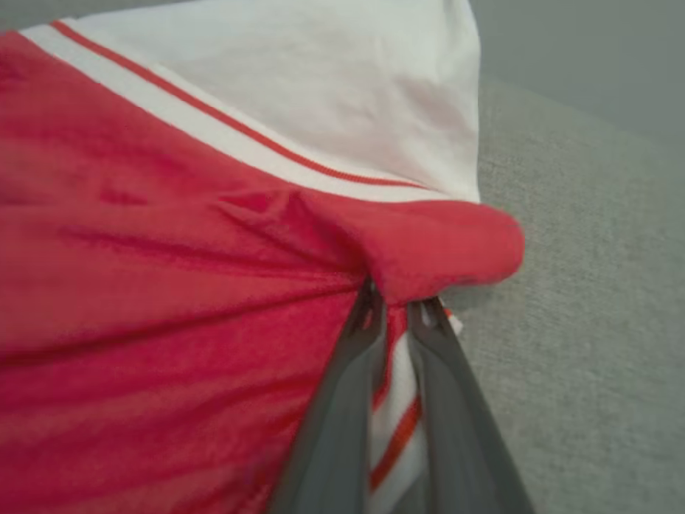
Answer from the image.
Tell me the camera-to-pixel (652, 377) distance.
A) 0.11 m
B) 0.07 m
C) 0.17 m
A) 0.11 m
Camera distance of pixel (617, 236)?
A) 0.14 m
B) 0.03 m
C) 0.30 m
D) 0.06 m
A) 0.14 m
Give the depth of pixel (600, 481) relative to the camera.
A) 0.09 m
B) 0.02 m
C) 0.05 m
A) 0.09 m
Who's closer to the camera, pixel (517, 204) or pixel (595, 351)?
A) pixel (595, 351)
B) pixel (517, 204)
A) pixel (595, 351)
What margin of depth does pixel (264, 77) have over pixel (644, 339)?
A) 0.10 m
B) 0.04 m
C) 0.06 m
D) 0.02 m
B) 0.04 m
